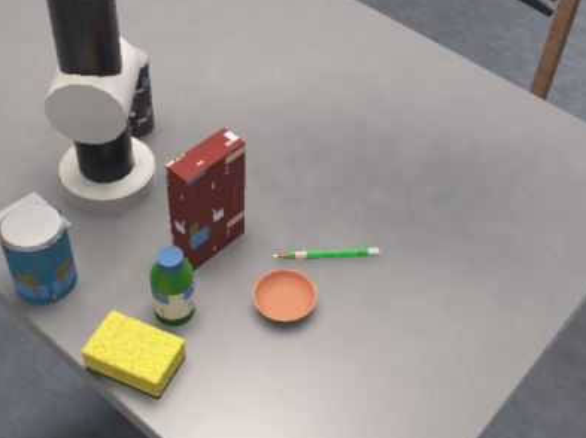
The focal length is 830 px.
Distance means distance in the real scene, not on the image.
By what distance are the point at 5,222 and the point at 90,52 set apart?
0.22 metres

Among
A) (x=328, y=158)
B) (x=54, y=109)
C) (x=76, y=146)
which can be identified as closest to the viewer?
(x=54, y=109)

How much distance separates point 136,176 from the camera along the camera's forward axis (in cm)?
113.6

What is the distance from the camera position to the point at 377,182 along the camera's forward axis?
1.20m

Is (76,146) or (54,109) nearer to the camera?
(54,109)

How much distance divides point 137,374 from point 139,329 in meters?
0.06

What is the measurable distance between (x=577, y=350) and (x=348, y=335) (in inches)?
51.81

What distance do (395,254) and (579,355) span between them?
1220 mm

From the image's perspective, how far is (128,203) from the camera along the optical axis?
1130 millimetres

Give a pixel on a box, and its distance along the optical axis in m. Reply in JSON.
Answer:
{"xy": [208, 197], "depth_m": 1.003}

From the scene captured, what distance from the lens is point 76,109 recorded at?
1.01 meters

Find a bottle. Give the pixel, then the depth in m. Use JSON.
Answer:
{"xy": [172, 288], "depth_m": 0.966}

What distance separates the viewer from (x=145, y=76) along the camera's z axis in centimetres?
115.9

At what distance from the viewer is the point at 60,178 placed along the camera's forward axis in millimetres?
1133

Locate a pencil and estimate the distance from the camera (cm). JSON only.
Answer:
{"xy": [330, 254], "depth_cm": 109.5}

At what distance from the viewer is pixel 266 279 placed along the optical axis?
1055 millimetres

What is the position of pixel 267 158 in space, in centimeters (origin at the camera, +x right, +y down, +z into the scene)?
(-3.7, -8.9, 122.0)

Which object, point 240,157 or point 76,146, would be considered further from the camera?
point 76,146

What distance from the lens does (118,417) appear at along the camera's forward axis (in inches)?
77.40

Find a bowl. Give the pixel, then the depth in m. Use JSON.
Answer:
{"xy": [284, 295], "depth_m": 1.054}

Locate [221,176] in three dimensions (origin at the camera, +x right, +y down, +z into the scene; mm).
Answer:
(-86, -51, 1000)
